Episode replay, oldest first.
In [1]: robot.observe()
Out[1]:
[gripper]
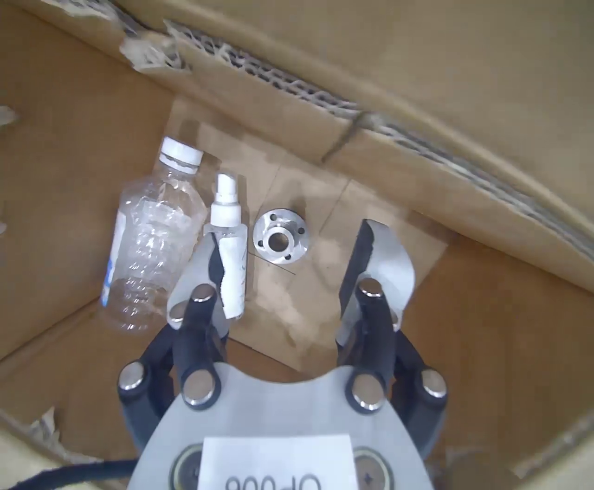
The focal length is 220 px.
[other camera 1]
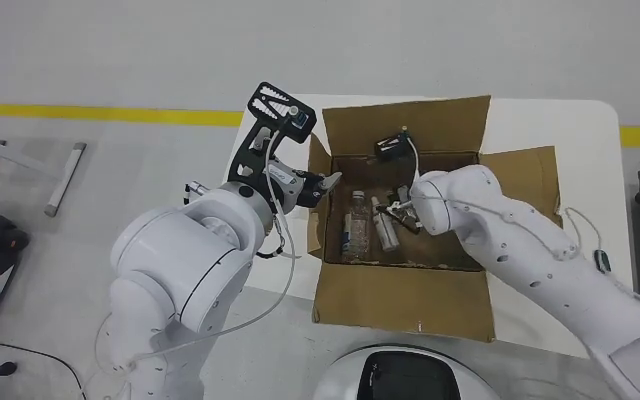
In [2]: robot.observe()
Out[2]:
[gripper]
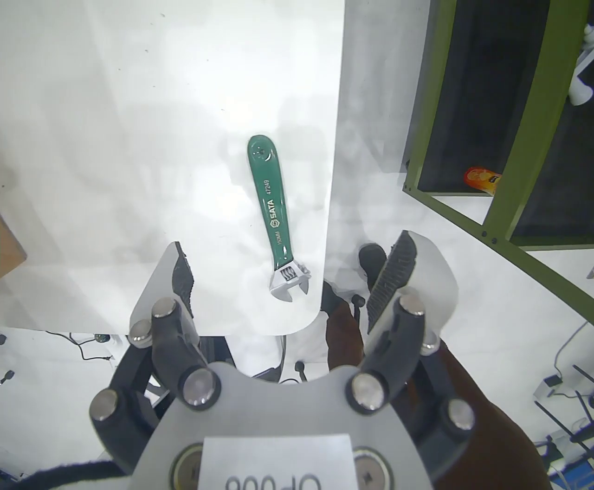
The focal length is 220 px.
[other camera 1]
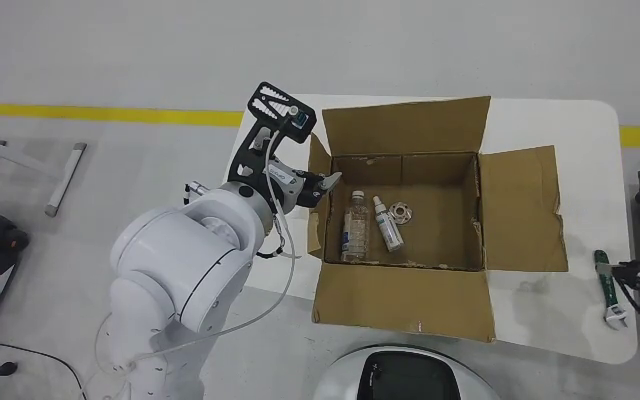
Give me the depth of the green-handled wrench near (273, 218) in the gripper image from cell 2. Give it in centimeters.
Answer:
17.8cm.
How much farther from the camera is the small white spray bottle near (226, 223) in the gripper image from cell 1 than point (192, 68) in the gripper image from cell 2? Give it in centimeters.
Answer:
5.4cm.
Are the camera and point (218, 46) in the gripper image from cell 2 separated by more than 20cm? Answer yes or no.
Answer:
No.
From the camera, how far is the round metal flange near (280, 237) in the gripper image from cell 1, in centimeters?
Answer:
21.3cm.
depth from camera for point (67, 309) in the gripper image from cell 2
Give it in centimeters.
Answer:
24.7cm.
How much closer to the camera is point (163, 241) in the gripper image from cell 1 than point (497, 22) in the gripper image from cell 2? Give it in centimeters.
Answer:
28.0cm.
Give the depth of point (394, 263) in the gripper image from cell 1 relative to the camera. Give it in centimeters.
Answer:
9.5cm.
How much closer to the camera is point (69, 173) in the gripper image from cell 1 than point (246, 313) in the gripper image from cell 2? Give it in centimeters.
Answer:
10.5cm.
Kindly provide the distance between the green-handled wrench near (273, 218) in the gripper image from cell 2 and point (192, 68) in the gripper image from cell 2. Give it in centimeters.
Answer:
11.3cm.
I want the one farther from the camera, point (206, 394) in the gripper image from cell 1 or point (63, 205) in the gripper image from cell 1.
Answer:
Point (63, 205) in the gripper image from cell 1.
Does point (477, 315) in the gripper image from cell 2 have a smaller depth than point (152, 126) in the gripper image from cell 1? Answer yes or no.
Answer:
No.
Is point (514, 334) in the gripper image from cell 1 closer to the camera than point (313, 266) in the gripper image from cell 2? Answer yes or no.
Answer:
Yes.
